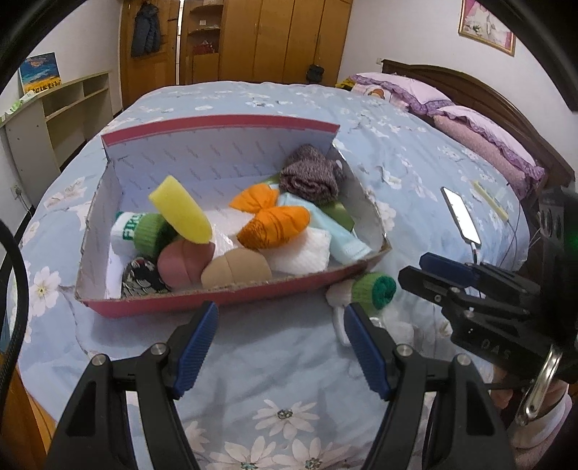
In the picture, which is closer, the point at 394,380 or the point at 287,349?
the point at 394,380

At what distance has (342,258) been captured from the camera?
197 millimetres

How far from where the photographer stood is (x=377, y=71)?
1.736 metres

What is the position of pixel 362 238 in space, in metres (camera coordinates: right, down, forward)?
(0.092, -0.010, 0.236)

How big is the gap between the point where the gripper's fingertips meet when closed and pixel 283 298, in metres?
0.067

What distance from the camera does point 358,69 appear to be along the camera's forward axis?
1.979m

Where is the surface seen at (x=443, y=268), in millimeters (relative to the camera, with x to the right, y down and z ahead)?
(144, 19, 156)

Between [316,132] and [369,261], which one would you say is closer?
[369,261]

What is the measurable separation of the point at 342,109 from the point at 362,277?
841mm

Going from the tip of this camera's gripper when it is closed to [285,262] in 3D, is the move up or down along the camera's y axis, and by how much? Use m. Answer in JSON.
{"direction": "up", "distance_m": 0.022}

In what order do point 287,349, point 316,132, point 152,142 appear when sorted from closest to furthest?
point 287,349
point 152,142
point 316,132

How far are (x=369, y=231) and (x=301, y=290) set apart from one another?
9.9cm

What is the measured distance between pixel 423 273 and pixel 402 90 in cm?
144.2

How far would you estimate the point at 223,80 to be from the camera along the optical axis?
83.27 inches

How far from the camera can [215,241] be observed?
21.4 cm

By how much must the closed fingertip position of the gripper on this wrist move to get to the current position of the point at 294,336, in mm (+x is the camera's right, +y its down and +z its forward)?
(13, 41, 48)

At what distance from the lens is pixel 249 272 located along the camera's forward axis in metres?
0.165

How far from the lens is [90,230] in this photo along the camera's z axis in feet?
0.487

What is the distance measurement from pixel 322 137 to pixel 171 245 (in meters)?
0.209

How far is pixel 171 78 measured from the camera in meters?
2.081

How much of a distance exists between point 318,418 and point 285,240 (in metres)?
0.153

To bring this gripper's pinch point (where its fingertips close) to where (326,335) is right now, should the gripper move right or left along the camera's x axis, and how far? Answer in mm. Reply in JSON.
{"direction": "right", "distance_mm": 42}

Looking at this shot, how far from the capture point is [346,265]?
0.567ft

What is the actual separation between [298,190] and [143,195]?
189mm

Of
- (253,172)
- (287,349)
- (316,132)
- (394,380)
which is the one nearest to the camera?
(394,380)

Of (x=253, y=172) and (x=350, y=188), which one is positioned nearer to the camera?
(x=350, y=188)

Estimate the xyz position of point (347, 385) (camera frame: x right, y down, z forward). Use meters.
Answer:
(0.059, 0.120, 0.159)
